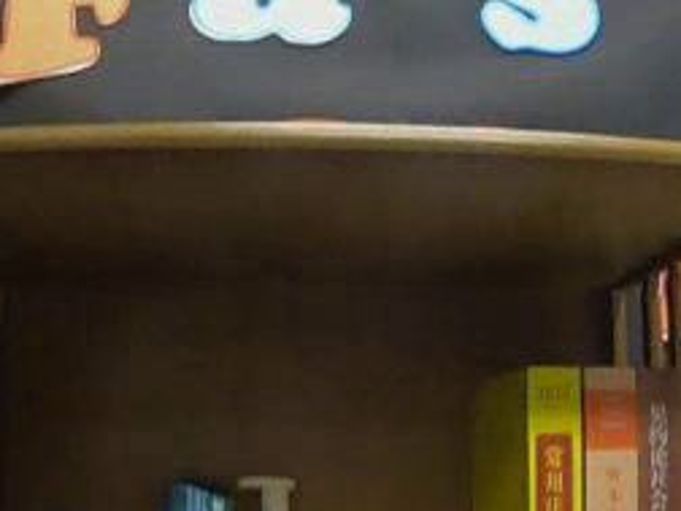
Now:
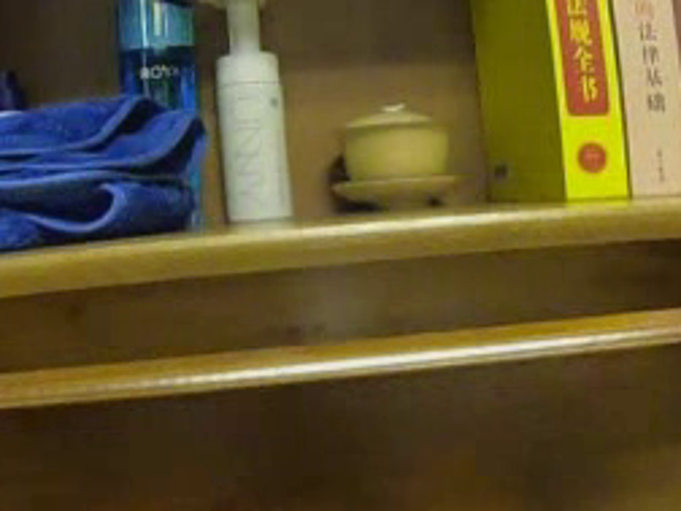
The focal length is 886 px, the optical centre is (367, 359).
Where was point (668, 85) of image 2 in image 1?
out of view
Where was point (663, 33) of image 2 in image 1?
out of view
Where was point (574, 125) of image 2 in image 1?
out of view
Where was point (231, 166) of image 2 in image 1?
out of view
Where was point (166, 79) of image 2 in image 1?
out of view
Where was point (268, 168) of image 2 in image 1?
out of view
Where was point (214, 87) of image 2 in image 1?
out of view
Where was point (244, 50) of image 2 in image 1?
out of view
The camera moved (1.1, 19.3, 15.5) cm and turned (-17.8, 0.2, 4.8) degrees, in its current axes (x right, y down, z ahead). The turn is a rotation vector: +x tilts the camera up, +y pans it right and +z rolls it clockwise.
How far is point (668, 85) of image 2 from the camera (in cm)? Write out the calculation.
Same point in image 1: out of view, so can't triangulate
Estimated depth ≈ 49.0 cm
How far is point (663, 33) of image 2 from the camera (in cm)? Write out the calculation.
Same point in image 1: out of view, so can't triangulate
Estimated depth ≈ 48.4 cm
